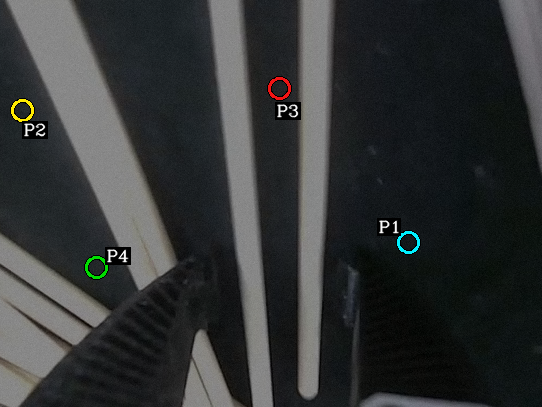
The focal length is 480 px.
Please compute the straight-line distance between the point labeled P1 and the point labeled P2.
3.8 inches
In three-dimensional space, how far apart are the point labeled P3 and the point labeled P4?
2.7 inches
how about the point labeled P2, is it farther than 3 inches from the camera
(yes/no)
yes
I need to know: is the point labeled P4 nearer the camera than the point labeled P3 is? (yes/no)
no
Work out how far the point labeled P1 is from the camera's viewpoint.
4.9 inches
